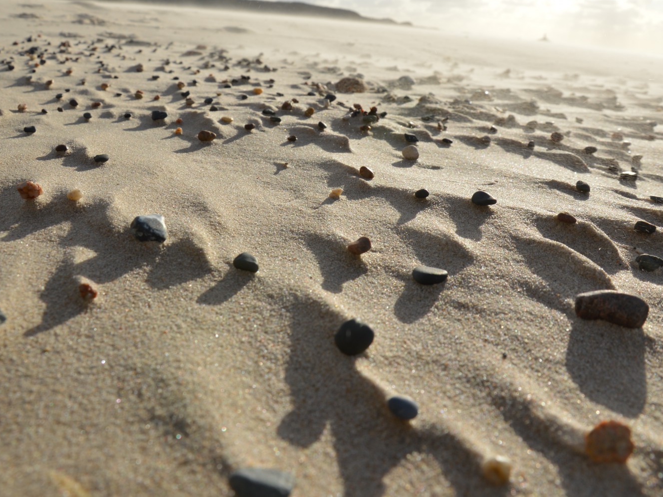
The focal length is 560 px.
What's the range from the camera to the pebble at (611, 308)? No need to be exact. Close to 9 inches.
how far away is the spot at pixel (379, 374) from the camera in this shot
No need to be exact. About 8 inches from the camera.
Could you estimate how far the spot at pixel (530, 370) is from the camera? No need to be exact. Roughly 8 inches.
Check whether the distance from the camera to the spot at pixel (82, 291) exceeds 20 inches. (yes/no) no
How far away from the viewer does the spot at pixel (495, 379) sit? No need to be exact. 8 inches from the camera.
